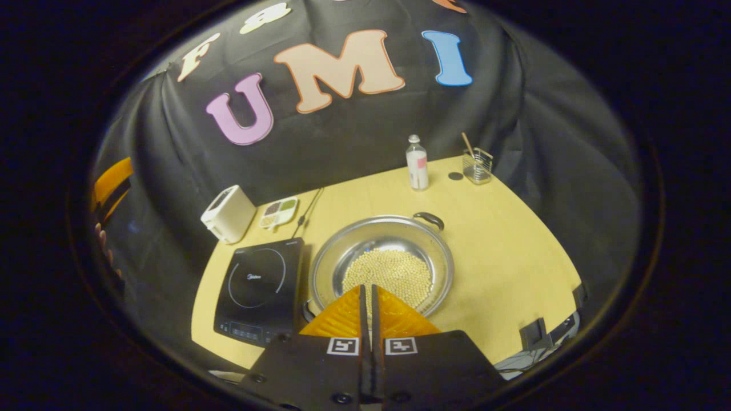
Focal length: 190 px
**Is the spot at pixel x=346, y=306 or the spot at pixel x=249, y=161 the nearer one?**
the spot at pixel x=346, y=306

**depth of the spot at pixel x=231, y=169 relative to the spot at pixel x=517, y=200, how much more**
175 millimeters

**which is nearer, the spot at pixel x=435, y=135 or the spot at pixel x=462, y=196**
the spot at pixel x=462, y=196

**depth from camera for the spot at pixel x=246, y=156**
573 millimeters

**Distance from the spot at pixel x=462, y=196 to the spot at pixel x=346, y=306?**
522 millimeters

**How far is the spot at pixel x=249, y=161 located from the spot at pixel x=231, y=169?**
109 millimeters

